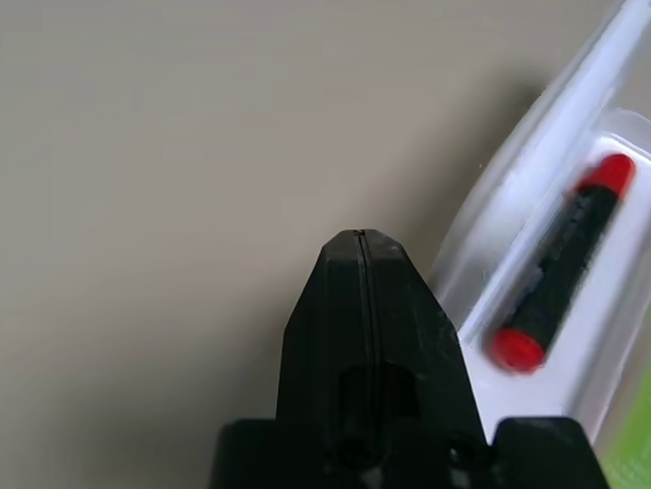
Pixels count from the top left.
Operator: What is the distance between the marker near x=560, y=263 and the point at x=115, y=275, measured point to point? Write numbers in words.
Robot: Sixteen centimetres.
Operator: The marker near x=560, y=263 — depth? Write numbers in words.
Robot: Nineteen centimetres.
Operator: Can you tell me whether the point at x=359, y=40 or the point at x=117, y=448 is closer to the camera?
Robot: The point at x=117, y=448.
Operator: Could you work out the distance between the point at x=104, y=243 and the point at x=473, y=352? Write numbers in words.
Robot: Thirteen centimetres.
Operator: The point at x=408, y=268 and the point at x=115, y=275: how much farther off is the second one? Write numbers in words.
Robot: Six centimetres.
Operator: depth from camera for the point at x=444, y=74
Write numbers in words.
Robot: Twenty-five centimetres.
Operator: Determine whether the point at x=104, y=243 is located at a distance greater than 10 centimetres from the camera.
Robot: Yes.
